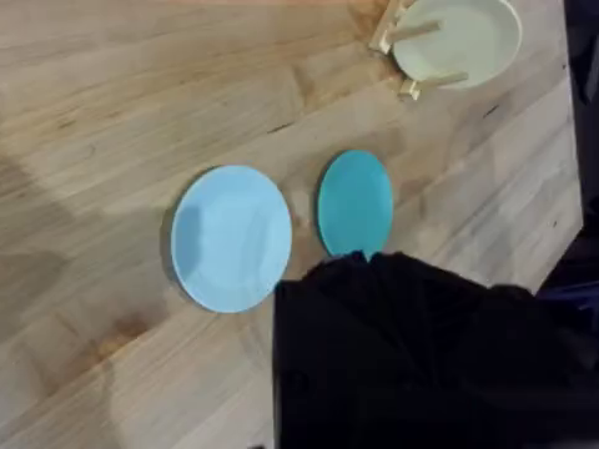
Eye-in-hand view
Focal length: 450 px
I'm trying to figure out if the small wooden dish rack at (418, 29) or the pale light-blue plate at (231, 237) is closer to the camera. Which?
The pale light-blue plate sits closer.
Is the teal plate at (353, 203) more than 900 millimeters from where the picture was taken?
no
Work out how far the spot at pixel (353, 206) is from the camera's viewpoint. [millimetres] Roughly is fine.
The camera is 452 millimeters from the spot at pixel (353, 206).
